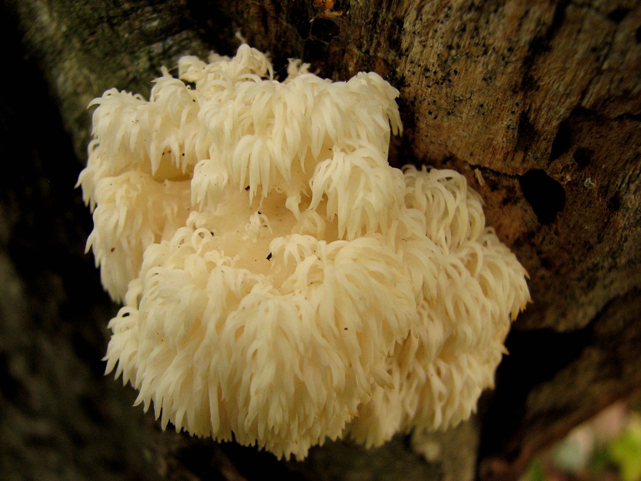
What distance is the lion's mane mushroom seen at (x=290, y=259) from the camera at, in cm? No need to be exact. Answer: 15 centimetres
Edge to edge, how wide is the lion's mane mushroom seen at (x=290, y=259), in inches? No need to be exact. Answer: 6 inches
